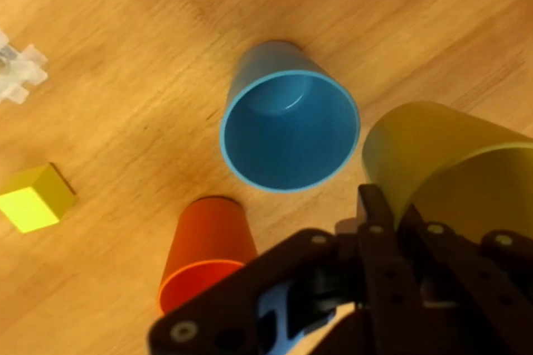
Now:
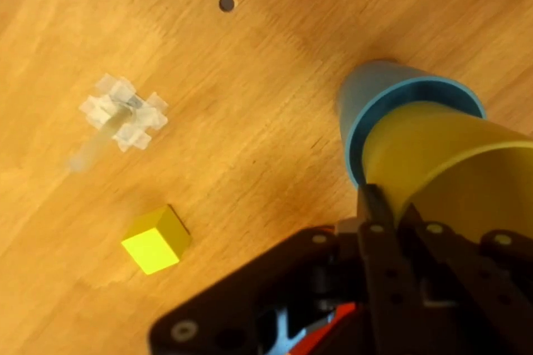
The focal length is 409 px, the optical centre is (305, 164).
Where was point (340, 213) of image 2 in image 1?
[236, 185]
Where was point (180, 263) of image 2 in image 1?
[64, 222]
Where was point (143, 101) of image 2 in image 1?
[18, 52]
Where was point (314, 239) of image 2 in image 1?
on the gripper
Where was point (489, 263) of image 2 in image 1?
on the gripper
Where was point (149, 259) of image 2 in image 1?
[25, 217]
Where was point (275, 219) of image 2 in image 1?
[168, 185]
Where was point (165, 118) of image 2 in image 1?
[45, 74]
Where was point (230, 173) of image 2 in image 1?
[119, 136]
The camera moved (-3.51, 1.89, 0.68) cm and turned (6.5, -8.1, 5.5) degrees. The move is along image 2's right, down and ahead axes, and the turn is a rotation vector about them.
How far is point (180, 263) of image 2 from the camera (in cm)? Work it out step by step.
In image 1: (64, 222)
Lens distortion: small
Without the rotation = (64, 222) rotated by (-6.5, 8.1, -5.5) degrees = (140, 284)
Parallax in x = 140 - 180 = -40 px
Pixels from centre = 140 - 305 = -165 px
Depth = (focal length · move right - pixels from centre · move ahead) / parallax = (409 · (-3.51) - (-165) · 0.68) / (-40) = (-1435.59 - (-112.2)) / (-40) = -1323.39 / (-40) = 33.1 cm
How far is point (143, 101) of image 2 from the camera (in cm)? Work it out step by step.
In image 1: (18, 52)
Lens distortion: small
Without the rotation = (18, 52) rotated by (-6.5, 8.1, -5.5) degrees = (95, 130)
Parallax in x = 95 - 143 = -48 px
Pixels from centre = 95 - 305 = -210 px
Depth = (focal length · move right - pixels from centre · move ahead) / parallax = (409 · (-3.51) - (-210) · 0.68) / (-48) = (-1435.59 - (-142.8)) / (-48) = -1292.79 / (-48) = 26.9 cm
